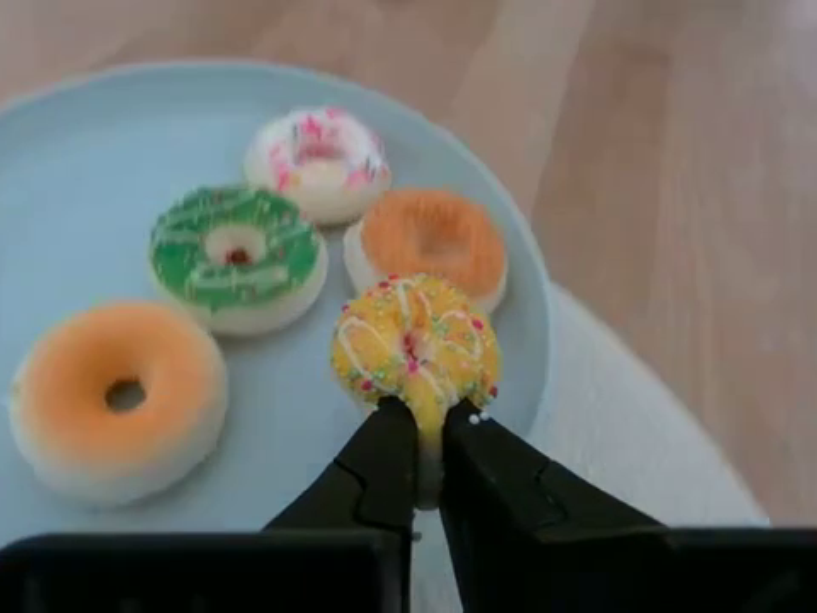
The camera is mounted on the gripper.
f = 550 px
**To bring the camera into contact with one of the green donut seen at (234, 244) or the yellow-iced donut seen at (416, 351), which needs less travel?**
the yellow-iced donut

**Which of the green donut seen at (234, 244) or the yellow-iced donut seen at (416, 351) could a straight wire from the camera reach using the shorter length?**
the yellow-iced donut

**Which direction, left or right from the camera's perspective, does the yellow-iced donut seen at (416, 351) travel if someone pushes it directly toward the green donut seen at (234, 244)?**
left

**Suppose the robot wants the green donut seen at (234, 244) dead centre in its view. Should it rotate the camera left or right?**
left

